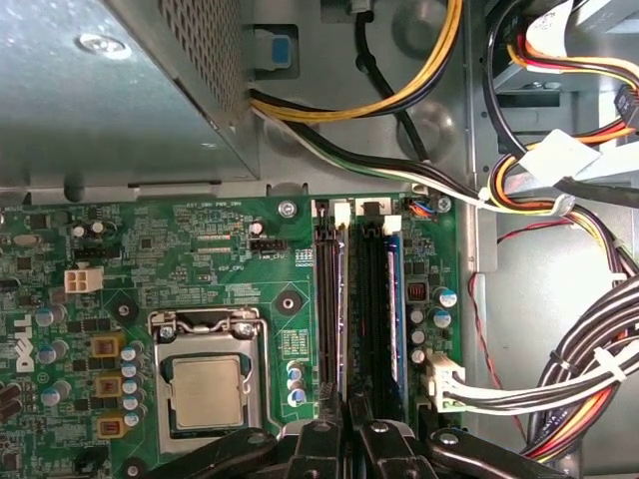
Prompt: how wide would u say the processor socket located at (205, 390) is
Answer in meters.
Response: 0.032 meters.

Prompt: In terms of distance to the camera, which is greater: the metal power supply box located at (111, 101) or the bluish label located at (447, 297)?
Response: The bluish label.

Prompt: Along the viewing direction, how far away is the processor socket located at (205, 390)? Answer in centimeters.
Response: 17.8 centimeters.

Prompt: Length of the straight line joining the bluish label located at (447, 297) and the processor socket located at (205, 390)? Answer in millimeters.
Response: 118 millimeters.

